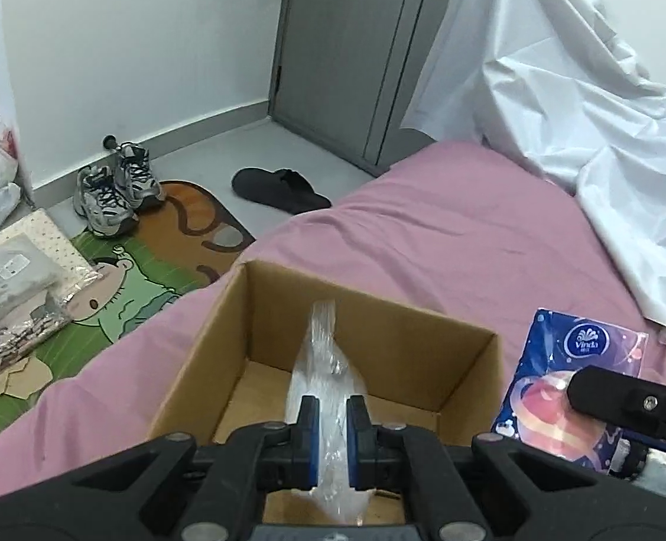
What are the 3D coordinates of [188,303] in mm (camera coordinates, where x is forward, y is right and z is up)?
(317, -108, -23)

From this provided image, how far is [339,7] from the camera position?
114.8 cm

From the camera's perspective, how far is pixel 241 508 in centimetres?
6.4

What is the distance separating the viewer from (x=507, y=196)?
499 millimetres

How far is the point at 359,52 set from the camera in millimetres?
1182

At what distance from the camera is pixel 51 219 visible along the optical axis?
37.57 inches

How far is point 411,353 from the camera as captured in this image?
9.71 inches

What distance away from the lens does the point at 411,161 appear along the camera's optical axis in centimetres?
53.9

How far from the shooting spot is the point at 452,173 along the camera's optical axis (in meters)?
0.516

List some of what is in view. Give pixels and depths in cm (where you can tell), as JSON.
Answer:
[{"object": "clear plastic bag", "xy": [320, 362]}, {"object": "open cardboard box", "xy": [467, 374], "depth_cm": 24.2}, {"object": "pink bed", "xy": [455, 236], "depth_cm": 42.4}, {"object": "grey door", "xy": [356, 25], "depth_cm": 114.6}, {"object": "white sheet", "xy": [574, 101], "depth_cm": 61.1}, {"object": "black slipper", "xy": [280, 189], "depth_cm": 110.1}]

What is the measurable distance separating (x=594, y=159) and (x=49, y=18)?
1129 millimetres

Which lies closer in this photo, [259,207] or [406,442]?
[406,442]

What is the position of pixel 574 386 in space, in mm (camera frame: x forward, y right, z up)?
(130, 83, -39)

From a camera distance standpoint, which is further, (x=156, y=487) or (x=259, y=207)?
(x=259, y=207)

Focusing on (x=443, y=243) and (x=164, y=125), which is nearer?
(x=443, y=243)

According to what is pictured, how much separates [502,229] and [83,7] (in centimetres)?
102.9

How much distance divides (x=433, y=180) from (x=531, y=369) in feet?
1.222

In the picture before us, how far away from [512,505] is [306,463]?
47mm
